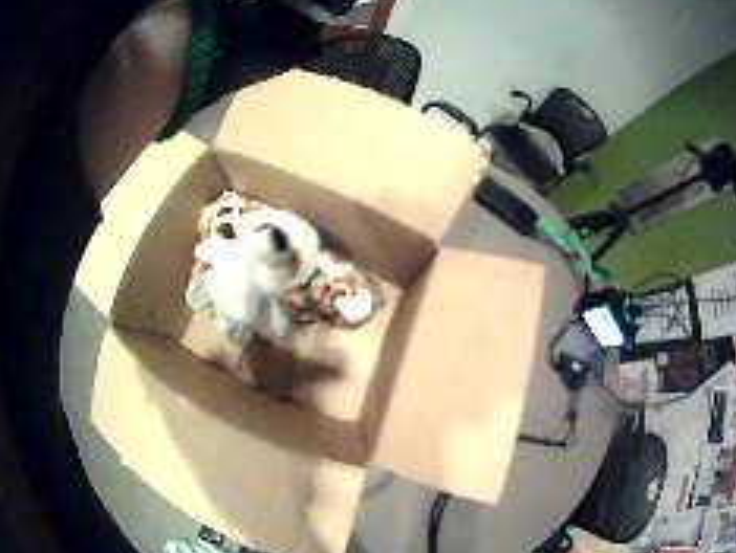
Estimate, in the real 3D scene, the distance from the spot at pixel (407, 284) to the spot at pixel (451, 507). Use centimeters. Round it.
around 36 cm
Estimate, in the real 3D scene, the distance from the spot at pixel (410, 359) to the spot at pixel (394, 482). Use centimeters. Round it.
around 23 cm
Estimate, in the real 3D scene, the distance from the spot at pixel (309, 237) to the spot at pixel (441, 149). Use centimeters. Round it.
around 18 cm
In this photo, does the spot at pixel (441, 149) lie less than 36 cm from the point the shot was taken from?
yes
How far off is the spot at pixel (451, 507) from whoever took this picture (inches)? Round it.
around 11 in
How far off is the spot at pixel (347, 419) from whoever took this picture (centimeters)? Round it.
around 30 cm
